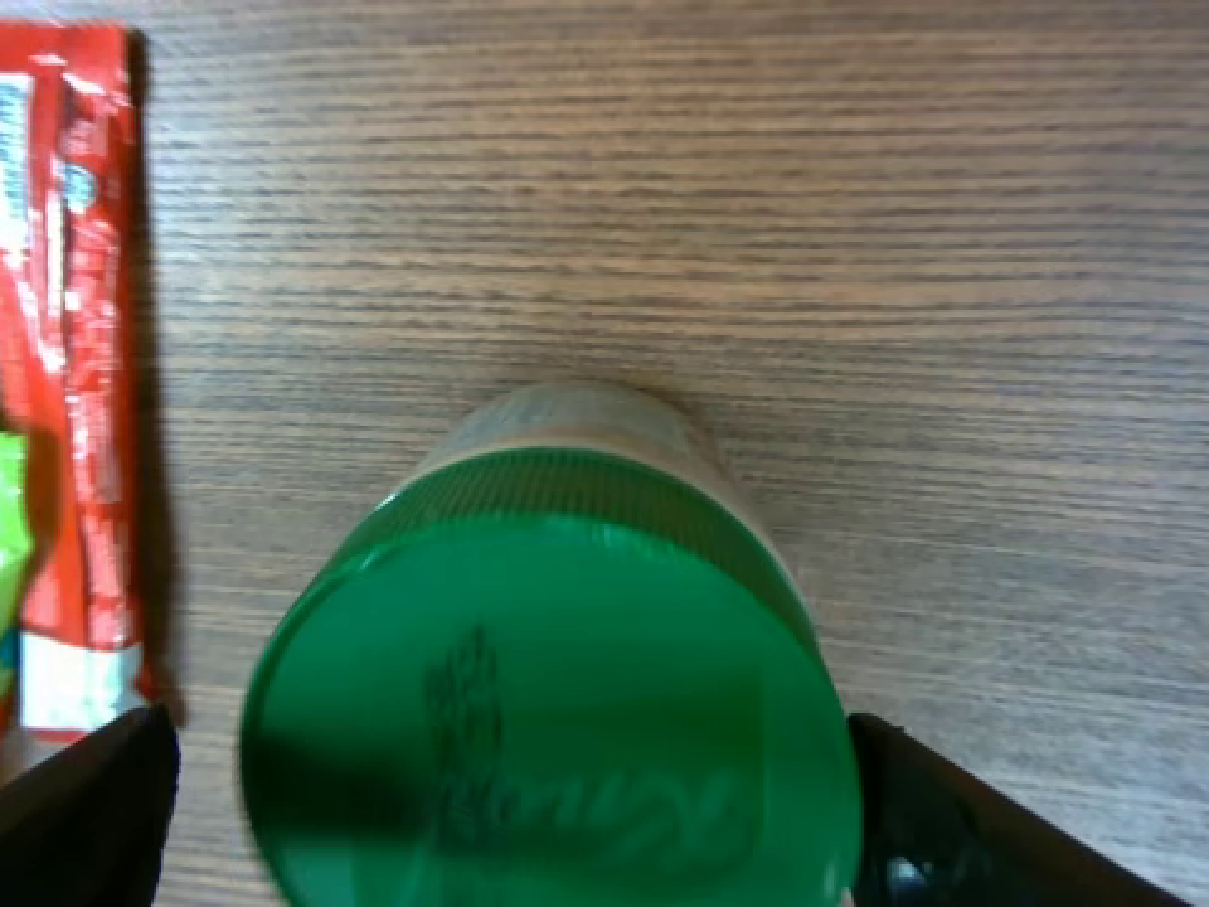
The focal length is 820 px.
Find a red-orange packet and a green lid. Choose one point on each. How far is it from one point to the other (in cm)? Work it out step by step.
Red-orange packet: at (44, 99), depth ~ 15.4 cm
Green lid: at (547, 726), depth ~ 8.0 cm
Gap in the image plane ~ 13.2 cm
Depth gap = 15.4 - 8.0 = 7.4 cm
Straight-line distance = sqrt(gap in the image plane**2 + depth gap**2) = sqrt(13.2**2 + 7.4**2) = 15.1 cm
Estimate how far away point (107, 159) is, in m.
0.157
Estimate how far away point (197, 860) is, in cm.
20.0
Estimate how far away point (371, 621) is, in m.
0.081
